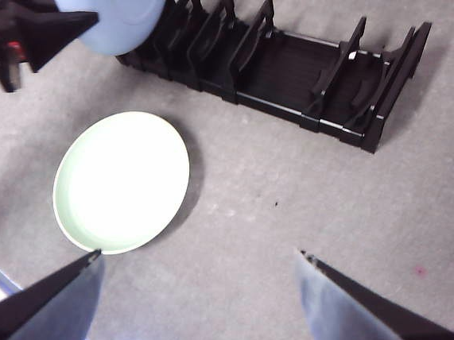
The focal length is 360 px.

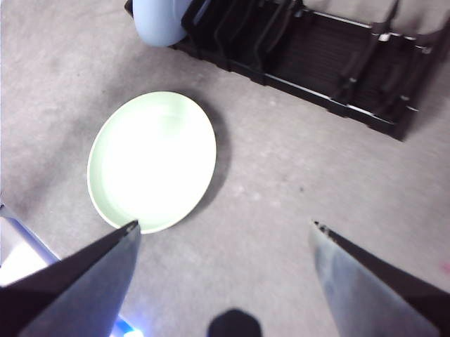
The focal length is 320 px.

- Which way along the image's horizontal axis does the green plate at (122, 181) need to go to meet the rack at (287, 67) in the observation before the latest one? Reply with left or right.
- Right
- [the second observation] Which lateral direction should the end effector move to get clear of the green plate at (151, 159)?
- Right
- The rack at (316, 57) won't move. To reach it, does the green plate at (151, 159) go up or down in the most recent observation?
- Up
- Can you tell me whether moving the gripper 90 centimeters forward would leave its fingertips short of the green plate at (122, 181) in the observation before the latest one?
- No
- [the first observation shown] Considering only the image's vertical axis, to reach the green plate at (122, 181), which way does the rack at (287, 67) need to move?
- Down
